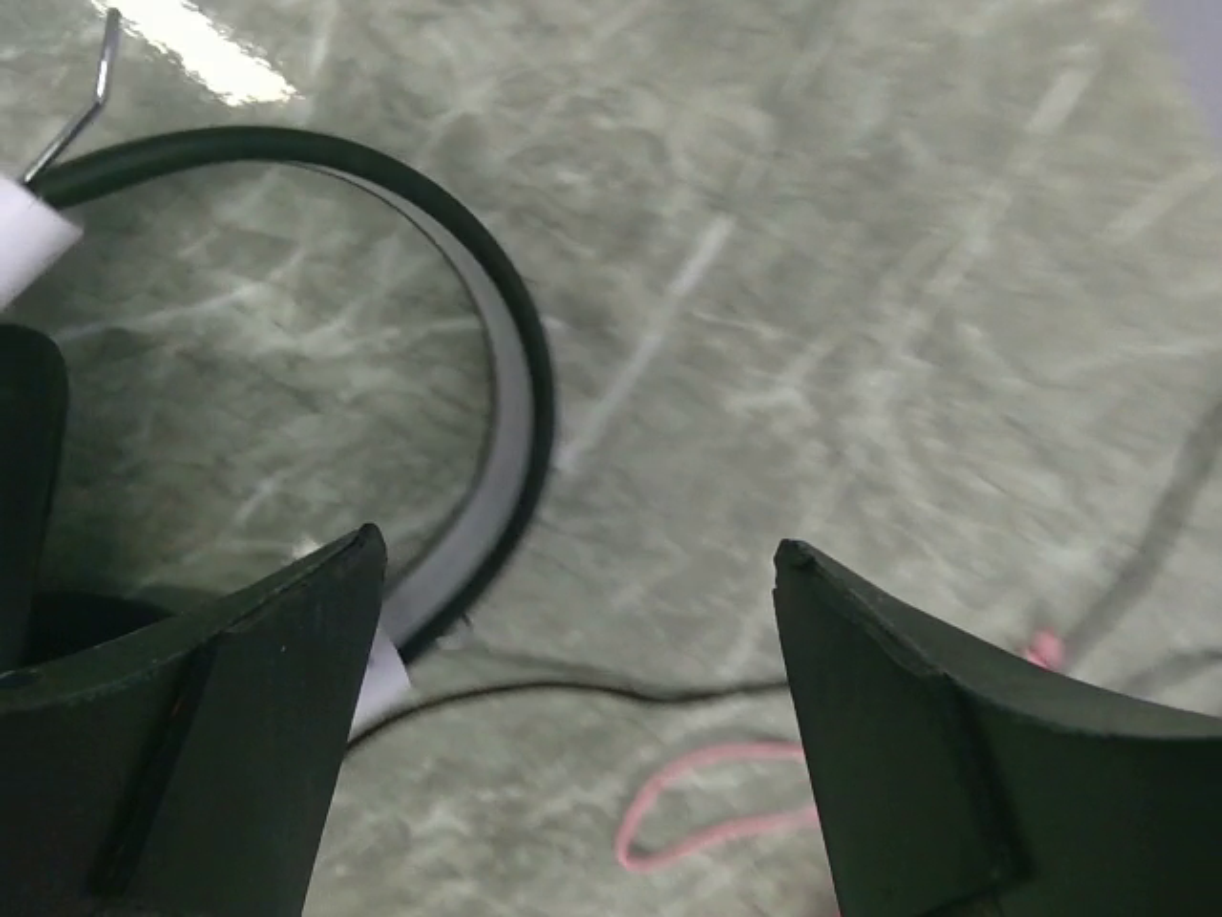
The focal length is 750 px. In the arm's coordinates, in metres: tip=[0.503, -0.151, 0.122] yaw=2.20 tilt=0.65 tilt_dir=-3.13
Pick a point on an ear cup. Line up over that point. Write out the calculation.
Ear cup: at (31, 362)
Spot straight below the gripper: (461, 408)
Error right in the image ≈ -0.099 m
Error up in the image ≈ 0.032 m
Image right, in the arm's axes = (cos(yaw), sin(yaw)) = (cos(2.20), sin(2.20)) = (-0.589, 0.808)
Image up, in the arm's axes = (-sin(yaw), cos(yaw)) = (-0.808, -0.589)
Move = error right · image right + error up · image up = -0.099 · (-0.589, 0.808) + 0.032 · (-0.808, -0.589) = (0.032, -0.099) m
Target = tip + move = (0.503, -0.151) + (0.032, -0.099) = (0.535, -0.250) m
Distance to move = √(0.032² + (-0.099)²) = 0.104 m
Lined up to begin with (within 0.02 m)? 0.104 ≥ 0.02, so no
